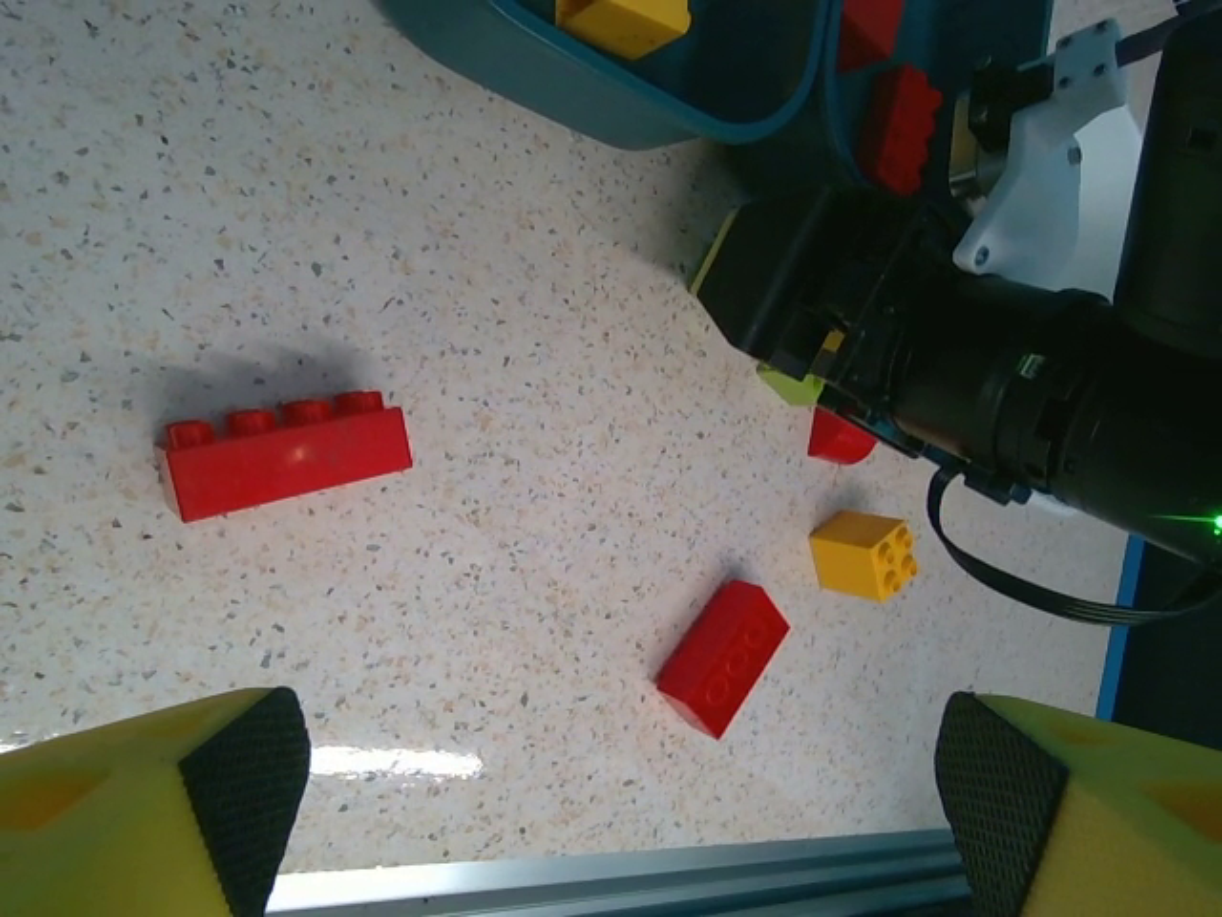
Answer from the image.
1. If this shot were printed on clear film and looked at from the front, would the orange-yellow plastic brick located at (863, 553) appear on the right or left of the yellow cube located at (625, 29)?
right
2. Nudge the yellow cube located at (625, 29) a little leftward in the picture: are the orange-yellow plastic brick located at (863, 553) and the yellow cube located at (625, 29) then further apart or closer together?
further apart
3. In a top-to-bottom list of what's in the photo, would the orange-yellow plastic brick located at (863, 553) be placed ahead of the yellow cube located at (625, 29)?
no
